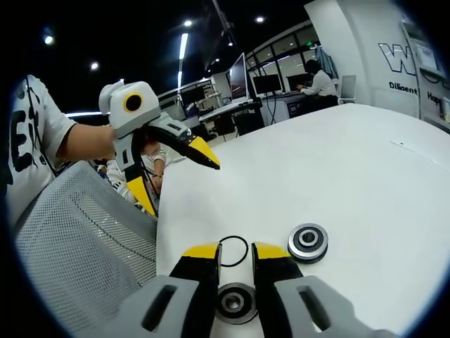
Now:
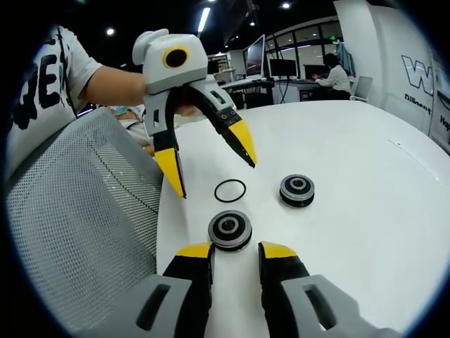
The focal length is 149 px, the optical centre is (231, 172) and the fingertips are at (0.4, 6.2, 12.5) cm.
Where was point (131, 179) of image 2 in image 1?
[125, 238]
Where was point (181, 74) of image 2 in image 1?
[140, 116]
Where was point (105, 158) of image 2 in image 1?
[95, 217]
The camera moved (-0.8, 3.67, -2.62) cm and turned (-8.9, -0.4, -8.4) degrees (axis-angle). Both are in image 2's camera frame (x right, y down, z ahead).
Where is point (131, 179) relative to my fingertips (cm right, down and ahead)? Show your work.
In image 1: (125, 238)
Lens distortion: too large to triangulate
Depth by eye: about 20.2 cm
Right of the camera: about -16.1 cm
Down from the camera: about 1.0 cm
Offset = (right, down, depth) - fingertips = (-16.1, 1.0, 20.2) - (0.4, 6.2, 12.5) = (-16.5, -5.2, 7.7) cm
Between the fingers? no
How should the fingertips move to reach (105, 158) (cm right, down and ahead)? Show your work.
In image 1: (95, 217)
Lens distortion: too large to triangulate
Depth by eye: about 16.4 cm
Right of the camera: about -18.9 cm
Down from the camera: about -2.1 cm
Offset = (right, down, depth) - fingertips = (-18.9, -2.1, 16.4) - (0.4, 6.2, 12.5) = (-19.3, -8.3, 3.9) cm
Between the fingers? no
